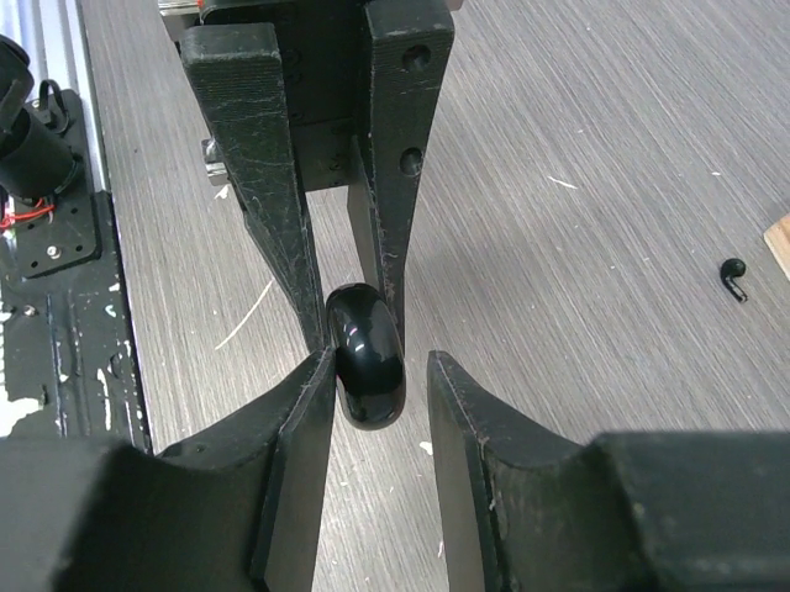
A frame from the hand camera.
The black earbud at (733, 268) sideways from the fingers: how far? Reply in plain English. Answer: Seen from the wrist camera, the black earbud at (733, 268) is offset from the fingertips by 25.4 cm right.
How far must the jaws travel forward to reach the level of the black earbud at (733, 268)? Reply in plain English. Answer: The forward distance from the fingertips along the approach axis to the black earbud at (733, 268) is 16.1 cm.
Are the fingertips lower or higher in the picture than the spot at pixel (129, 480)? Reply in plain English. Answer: The fingertips are higher in the picture.
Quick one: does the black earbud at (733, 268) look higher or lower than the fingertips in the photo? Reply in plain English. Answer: In the photo, the black earbud at (733, 268) appears higher than the fingertips.
